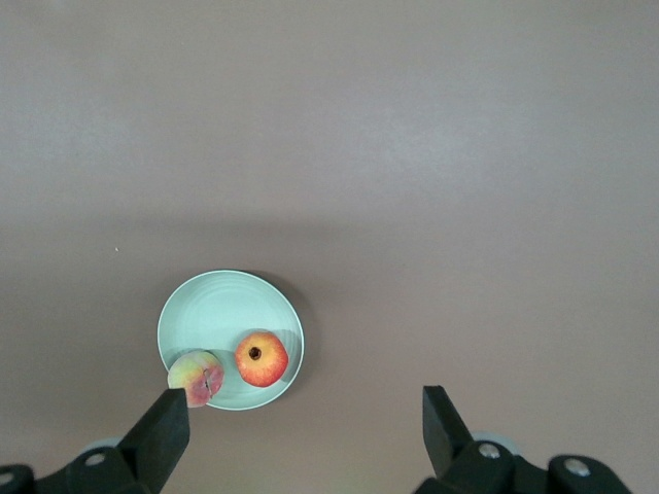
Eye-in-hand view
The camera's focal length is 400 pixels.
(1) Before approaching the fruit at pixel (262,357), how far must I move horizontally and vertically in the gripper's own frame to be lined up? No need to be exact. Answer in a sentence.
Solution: Move the gripper 3 in to the left and 5 in down.
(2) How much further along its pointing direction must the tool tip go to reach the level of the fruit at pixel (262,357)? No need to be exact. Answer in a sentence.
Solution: The gripper's remaining advance to be level with the fruit at pixel (262,357) is 15 in.
